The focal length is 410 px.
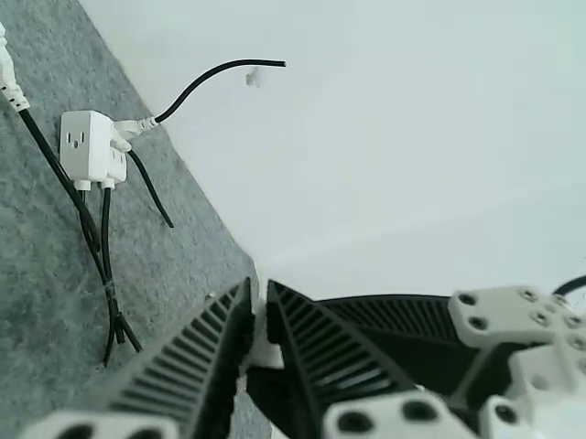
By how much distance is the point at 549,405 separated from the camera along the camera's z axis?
4.19 inches

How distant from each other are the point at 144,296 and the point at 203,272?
169 mm

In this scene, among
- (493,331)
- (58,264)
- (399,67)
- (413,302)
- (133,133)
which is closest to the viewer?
(493,331)

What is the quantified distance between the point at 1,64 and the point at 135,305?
0.690 ft

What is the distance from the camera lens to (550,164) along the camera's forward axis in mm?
620

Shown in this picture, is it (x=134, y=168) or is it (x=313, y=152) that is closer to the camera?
(x=134, y=168)

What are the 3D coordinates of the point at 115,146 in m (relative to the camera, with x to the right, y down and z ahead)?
(-0.138, -0.058, 0.325)

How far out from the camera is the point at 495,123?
0.567 m

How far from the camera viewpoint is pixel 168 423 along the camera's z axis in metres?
0.071

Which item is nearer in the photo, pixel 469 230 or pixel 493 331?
pixel 493 331

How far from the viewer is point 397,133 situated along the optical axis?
1.851ft

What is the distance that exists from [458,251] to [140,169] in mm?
567

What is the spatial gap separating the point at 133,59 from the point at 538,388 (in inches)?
18.38

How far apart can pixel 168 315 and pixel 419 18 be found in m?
0.418

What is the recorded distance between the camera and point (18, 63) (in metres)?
0.287

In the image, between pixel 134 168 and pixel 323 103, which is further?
pixel 323 103

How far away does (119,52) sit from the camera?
1.442 feet

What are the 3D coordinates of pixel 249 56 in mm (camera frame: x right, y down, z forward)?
(-47, -184, 464)

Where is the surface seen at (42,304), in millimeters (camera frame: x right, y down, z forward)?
(-153, 52, 255)

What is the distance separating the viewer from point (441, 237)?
28.02 inches

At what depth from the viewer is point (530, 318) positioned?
0.424ft

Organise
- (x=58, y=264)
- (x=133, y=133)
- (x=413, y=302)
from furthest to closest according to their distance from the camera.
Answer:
(x=133, y=133)
(x=58, y=264)
(x=413, y=302)
